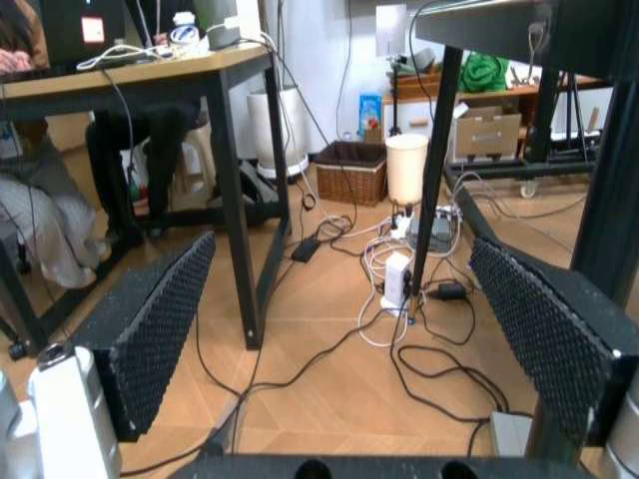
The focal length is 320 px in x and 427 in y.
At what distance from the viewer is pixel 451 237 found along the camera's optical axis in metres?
1.56

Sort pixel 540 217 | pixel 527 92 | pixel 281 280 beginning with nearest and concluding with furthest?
pixel 281 280 < pixel 540 217 < pixel 527 92

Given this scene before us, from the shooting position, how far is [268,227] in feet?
6.23

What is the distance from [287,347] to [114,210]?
1329 mm

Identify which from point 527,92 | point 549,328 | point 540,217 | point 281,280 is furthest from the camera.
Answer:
point 527,92

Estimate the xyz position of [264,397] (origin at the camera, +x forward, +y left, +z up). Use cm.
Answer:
(101.5, 17.0, -36.4)

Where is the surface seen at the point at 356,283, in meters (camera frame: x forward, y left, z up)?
(1.412, -0.169, -0.133)

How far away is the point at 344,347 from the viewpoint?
114.2 cm

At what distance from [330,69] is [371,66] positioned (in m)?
0.32

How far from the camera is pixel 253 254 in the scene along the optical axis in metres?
1.67

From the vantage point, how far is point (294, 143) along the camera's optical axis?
7.724 ft

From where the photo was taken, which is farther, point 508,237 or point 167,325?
point 508,237

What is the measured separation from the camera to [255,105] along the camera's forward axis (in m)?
2.25

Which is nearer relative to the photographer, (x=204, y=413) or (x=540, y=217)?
(x=204, y=413)

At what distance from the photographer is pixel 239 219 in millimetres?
992

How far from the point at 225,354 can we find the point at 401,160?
1.25 m

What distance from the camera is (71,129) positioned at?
2.22 m

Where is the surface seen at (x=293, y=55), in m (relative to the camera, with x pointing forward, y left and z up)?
(2.542, 0.199, 1.114)

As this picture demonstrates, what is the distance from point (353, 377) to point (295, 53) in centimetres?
210.5

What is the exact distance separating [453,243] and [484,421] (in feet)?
2.56

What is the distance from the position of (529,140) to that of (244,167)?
5.333ft

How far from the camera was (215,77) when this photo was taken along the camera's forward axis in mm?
858

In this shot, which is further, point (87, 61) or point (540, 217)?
point (540, 217)
